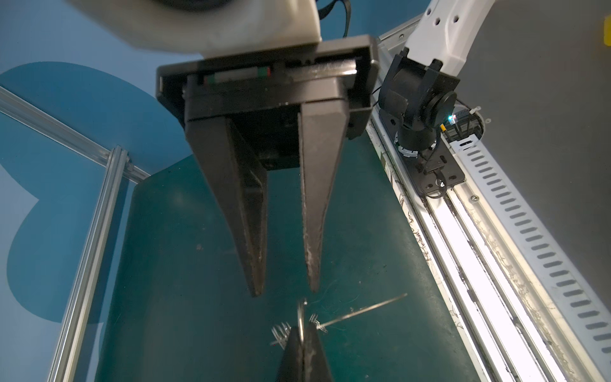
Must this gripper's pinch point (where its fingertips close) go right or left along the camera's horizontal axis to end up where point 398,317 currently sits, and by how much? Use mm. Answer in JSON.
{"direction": "right", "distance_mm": 141}

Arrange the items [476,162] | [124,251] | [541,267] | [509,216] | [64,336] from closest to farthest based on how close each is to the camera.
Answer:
1. [541,267]
2. [509,216]
3. [476,162]
4. [64,336]
5. [124,251]

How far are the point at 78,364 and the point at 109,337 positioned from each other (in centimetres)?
8.0

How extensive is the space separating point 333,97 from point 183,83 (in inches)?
2.92

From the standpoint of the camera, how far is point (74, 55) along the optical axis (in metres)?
0.416

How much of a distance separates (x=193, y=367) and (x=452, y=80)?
1.880 ft

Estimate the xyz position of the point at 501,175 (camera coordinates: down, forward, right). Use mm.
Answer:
(-52, 325, 306)

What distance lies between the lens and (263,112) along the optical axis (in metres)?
0.096

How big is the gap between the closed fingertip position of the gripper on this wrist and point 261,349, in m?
0.316

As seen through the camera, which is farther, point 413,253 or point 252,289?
point 413,253

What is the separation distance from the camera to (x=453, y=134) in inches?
14.33

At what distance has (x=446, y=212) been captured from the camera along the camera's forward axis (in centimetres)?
33.3

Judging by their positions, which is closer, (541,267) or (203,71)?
(203,71)

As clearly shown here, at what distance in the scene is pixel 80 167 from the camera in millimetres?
543

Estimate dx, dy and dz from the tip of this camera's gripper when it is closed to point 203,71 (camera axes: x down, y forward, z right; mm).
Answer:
(-111, 4, -44)

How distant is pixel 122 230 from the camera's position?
1.909 feet

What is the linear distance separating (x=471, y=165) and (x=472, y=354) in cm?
25.4

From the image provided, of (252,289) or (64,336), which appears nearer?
(252,289)

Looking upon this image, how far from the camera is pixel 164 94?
10.5cm

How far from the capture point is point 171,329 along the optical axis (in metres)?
0.434

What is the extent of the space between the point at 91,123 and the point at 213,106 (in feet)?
2.152

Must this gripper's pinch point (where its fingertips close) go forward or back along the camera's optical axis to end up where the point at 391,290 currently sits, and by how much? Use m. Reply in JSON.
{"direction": "forward", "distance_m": 0.227}

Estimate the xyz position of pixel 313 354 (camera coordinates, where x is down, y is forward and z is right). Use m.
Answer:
(0.046, 0.075, 0.005)

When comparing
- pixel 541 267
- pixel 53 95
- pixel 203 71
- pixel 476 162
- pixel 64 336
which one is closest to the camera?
pixel 203 71

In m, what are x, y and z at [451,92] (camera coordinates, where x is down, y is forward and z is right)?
(-0.138, 0.264, 0.186)

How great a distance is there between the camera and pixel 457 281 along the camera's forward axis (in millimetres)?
298

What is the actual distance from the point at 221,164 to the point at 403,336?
322 millimetres
